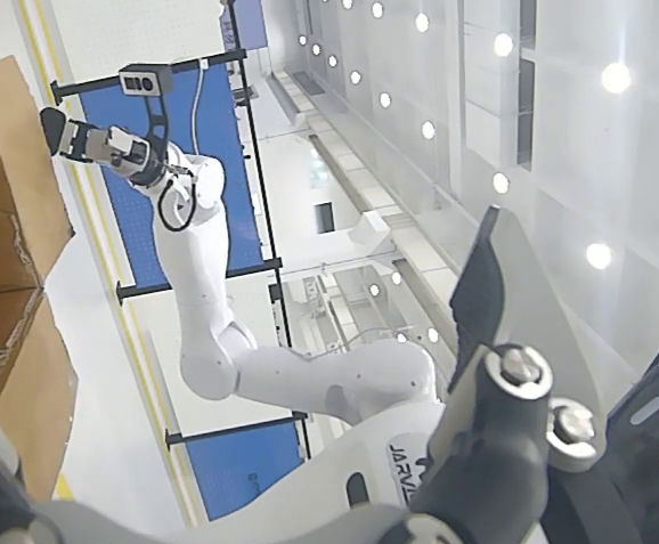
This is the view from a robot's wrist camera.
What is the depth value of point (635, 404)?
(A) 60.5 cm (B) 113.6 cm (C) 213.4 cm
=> (A) 60.5 cm
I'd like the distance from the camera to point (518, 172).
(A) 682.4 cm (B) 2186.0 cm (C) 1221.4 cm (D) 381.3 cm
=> (A) 682.4 cm
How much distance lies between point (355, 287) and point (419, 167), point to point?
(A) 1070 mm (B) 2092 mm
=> (B) 2092 mm
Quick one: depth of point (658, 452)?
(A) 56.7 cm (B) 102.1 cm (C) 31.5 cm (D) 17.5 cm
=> (A) 56.7 cm
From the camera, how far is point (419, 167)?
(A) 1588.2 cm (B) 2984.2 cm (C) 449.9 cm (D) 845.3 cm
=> (D) 845.3 cm
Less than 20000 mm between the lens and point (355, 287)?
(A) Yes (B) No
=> (A) Yes
